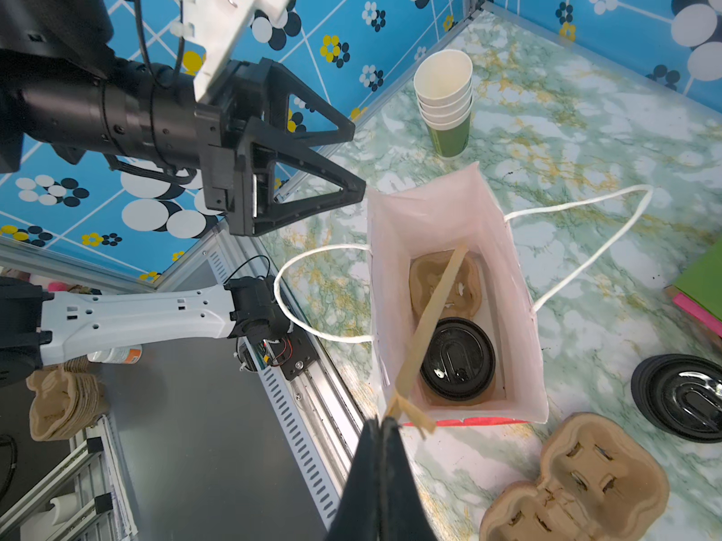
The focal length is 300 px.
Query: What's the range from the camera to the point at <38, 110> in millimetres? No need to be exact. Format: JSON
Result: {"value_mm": 183}
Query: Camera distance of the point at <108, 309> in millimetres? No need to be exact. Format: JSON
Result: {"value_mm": 379}
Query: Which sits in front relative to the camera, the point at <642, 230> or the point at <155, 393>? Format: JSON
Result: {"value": "point at <642, 230>"}
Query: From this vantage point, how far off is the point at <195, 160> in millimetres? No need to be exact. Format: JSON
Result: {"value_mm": 205}
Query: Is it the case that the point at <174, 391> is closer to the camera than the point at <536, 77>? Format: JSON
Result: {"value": false}
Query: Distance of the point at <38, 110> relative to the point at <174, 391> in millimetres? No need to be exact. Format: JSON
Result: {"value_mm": 597}
